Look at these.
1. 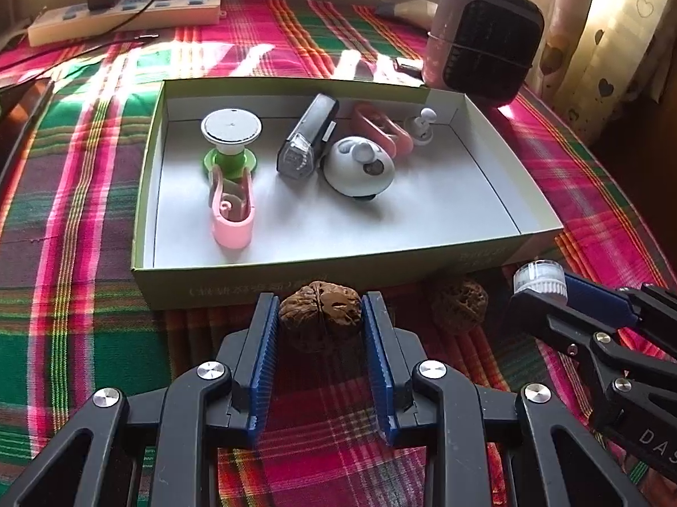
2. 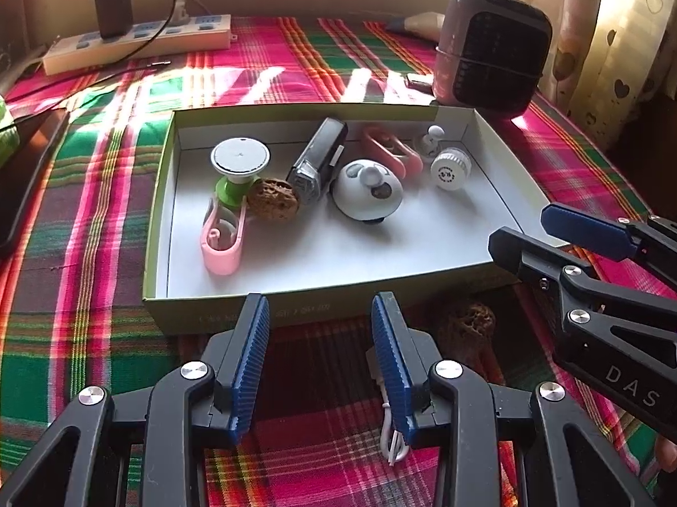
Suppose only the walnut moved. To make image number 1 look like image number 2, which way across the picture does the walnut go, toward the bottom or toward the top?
toward the top
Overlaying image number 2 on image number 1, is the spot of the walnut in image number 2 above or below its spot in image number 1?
above
